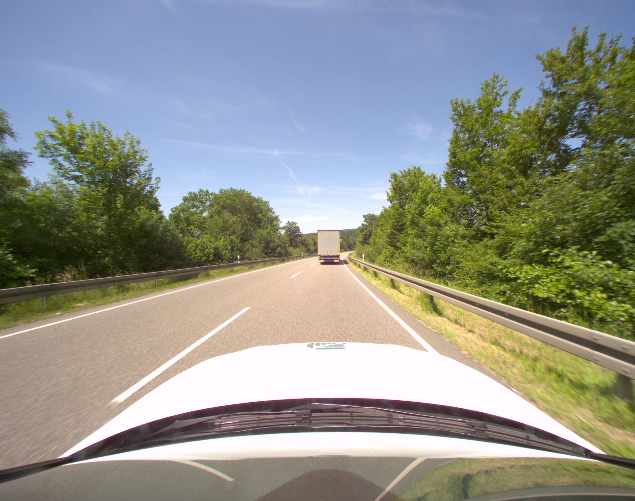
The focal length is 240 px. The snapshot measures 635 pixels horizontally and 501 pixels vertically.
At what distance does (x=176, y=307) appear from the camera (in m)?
6.94

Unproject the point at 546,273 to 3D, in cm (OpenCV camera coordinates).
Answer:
(484, 49, 499)

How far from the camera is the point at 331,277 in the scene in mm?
14344

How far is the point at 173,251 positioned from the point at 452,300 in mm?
17115

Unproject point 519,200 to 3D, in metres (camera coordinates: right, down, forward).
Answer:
(6.94, -1.71, 8.16)

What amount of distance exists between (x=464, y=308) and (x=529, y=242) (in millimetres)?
3607

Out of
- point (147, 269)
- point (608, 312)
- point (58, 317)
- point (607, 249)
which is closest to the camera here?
point (608, 312)

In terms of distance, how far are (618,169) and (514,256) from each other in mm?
2666

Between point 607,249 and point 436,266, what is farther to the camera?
point 436,266

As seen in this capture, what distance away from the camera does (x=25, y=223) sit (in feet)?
29.1

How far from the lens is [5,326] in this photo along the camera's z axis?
5137 mm

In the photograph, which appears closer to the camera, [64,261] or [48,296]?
[48,296]

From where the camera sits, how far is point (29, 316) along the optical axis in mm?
5836

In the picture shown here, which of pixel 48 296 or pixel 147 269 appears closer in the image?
pixel 48 296

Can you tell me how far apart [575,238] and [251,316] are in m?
8.41

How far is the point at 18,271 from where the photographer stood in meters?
8.05

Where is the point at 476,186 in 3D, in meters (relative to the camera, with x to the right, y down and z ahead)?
(7.79, -3.10, 11.66)

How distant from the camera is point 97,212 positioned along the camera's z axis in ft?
40.6

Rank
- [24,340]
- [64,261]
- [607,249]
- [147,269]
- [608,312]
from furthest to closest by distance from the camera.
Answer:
[147,269] > [64,261] > [607,249] > [24,340] > [608,312]

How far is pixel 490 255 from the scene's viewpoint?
916 cm

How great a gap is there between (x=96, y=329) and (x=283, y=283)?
7.38 metres

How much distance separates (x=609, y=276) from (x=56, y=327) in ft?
35.4

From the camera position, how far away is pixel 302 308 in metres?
6.58
